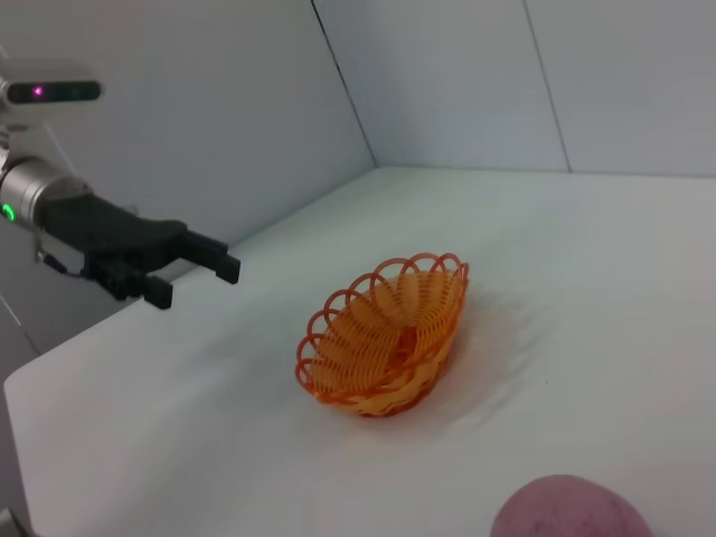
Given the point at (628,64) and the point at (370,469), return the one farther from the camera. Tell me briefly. the point at (628,64)
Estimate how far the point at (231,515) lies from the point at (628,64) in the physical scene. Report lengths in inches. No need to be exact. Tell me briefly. Looks like 19in.
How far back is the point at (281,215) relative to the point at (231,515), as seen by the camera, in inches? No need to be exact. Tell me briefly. By about 23in.
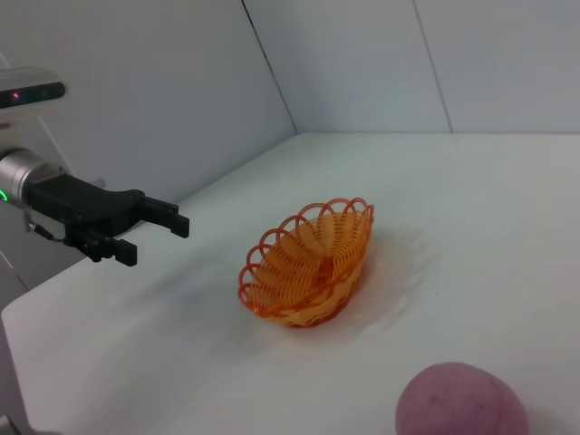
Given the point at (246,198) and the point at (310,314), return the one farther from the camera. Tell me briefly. the point at (246,198)
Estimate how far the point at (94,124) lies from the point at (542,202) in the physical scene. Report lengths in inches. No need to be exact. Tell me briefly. Looks like 27in.
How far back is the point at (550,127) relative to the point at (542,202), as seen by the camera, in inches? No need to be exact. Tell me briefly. By about 4in.
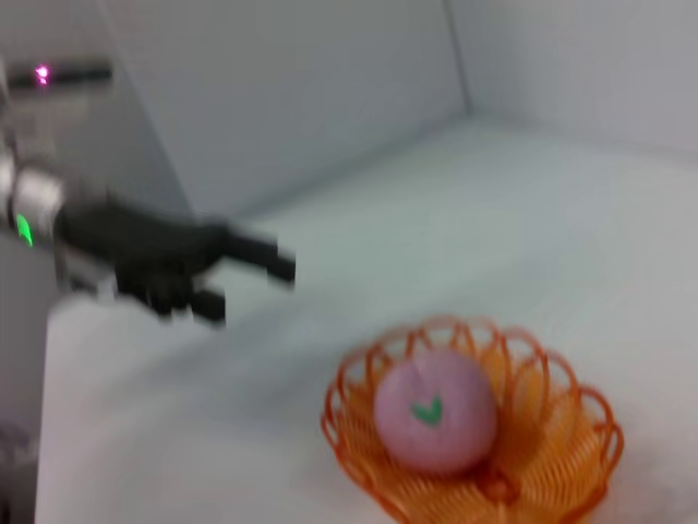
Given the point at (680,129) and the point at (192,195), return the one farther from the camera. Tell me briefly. the point at (192,195)
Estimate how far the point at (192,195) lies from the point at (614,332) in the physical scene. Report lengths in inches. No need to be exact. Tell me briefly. Looks like 22in.
